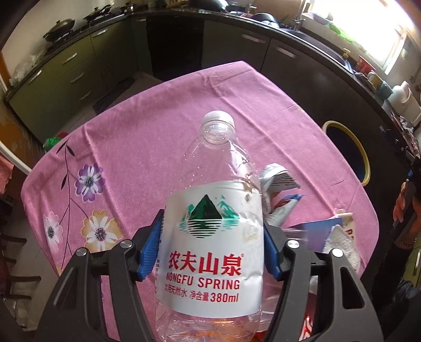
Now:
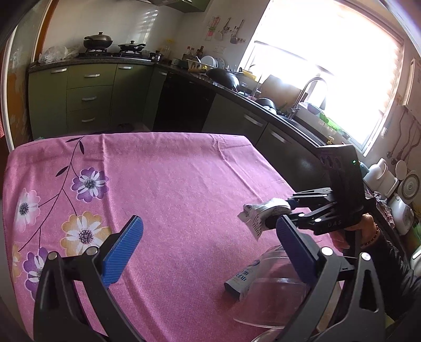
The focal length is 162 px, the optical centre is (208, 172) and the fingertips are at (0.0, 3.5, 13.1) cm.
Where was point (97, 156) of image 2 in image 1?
[86, 151]
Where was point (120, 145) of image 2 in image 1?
[102, 129]
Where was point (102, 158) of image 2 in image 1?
[91, 150]
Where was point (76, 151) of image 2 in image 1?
[67, 157]
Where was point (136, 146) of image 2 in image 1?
[119, 120]
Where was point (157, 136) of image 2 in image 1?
[137, 99]
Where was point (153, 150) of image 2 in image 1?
[137, 117]
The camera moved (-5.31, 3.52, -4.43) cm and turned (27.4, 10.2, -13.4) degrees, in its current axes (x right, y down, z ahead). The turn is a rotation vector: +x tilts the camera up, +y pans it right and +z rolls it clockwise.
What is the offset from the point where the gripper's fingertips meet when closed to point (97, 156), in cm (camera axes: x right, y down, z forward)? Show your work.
In image 1: (86, 151)
Lens distortion: too large to triangulate
Depth ~ 22.9 cm
Right of the camera ~ -19.0 cm
Down from the camera ~ -2.8 cm
Offset = (right, down, depth) - fingertips = (-19.0, -2.8, 22.9) - (0.0, 3.5, 13.1) = (-19.0, -6.3, 9.8) cm
Between the fingers? no
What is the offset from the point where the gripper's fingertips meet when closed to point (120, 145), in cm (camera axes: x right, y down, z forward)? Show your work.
In image 1: (102, 129)
Lens distortion: too large to triangulate
Depth ~ 26.2 cm
Right of the camera ~ -16.2 cm
Down from the camera ~ -4.9 cm
Offset = (right, down, depth) - fingertips = (-16.2, -4.9, 26.2) - (0.0, 3.5, 13.1) = (-16.2, -8.4, 13.1) cm
Between the fingers? no
